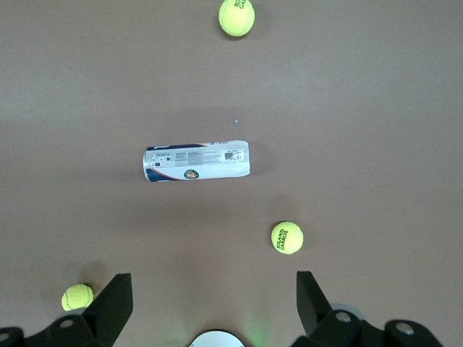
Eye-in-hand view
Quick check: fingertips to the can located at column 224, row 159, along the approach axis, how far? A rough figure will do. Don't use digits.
thirty-nine centimetres
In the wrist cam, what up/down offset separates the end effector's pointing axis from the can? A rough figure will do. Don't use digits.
four centimetres up
